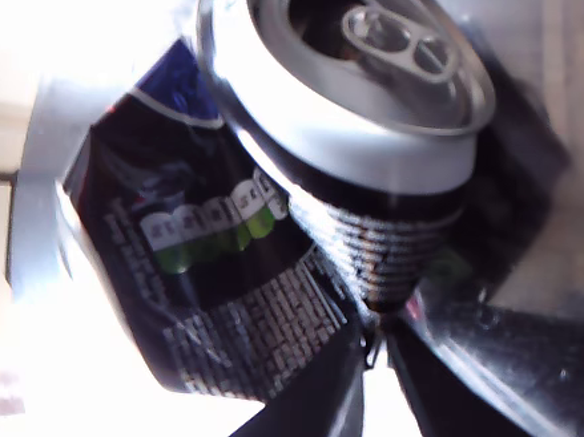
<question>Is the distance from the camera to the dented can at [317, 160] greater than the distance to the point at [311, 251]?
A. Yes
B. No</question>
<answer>B</answer>
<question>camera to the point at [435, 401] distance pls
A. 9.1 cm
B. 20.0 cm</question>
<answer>A</answer>
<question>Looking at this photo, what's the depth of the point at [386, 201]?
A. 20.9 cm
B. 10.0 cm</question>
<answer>B</answer>
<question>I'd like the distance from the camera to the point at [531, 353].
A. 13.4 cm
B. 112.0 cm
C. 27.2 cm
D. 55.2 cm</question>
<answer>A</answer>
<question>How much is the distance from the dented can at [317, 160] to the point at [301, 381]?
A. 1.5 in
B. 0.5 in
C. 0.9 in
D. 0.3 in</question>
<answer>A</answer>
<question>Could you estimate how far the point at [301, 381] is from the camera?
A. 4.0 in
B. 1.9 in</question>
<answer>A</answer>
